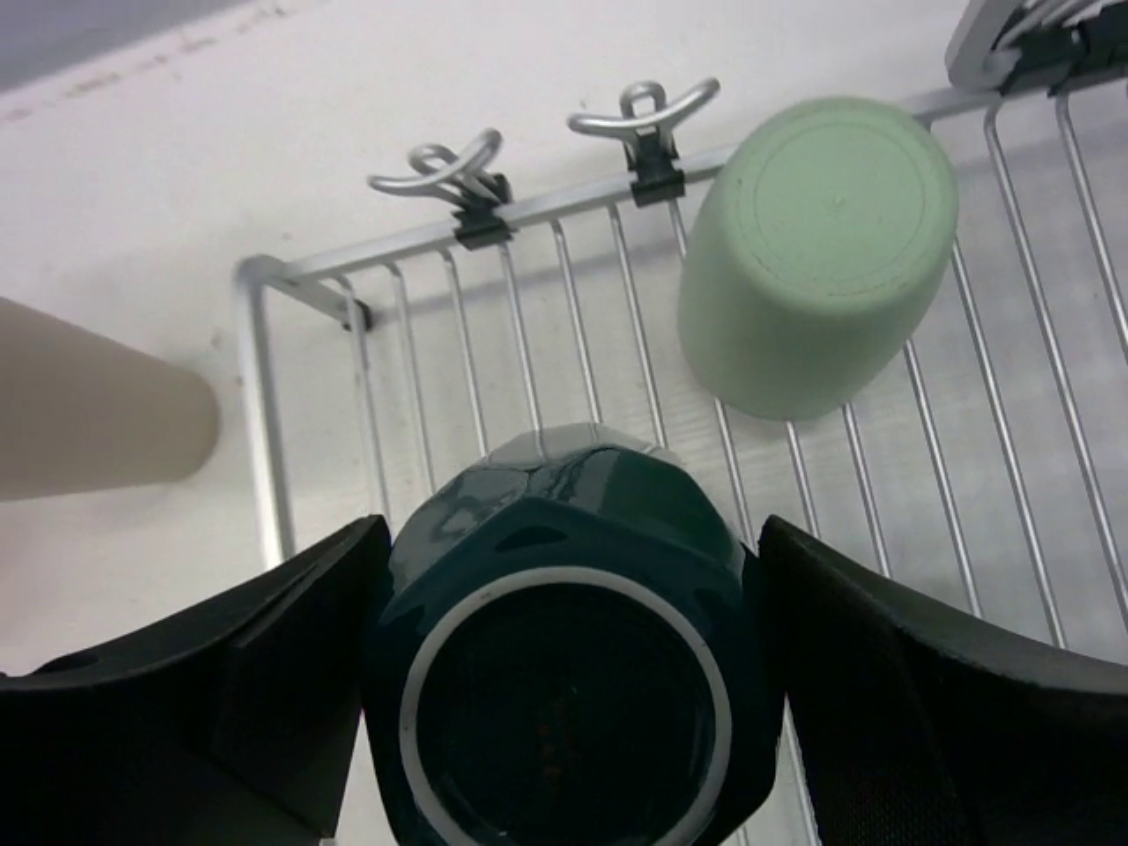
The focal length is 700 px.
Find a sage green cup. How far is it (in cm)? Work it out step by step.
Pixel: (823, 230)
Edge pixels: (706, 202), (923, 311)
Apparent span = sqrt((923 - 706)**2 + (311 - 202)**2) = 243 px
Actual span ~ 5.8 cm
Distance = focal length * actual span / apparent span = 700 * 5.8 / 243 = 16.7 cm
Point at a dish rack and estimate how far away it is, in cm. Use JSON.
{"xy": [503, 318], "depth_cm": 33.0}
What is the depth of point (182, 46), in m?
0.383
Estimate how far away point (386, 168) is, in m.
0.350
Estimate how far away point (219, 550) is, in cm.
34.8
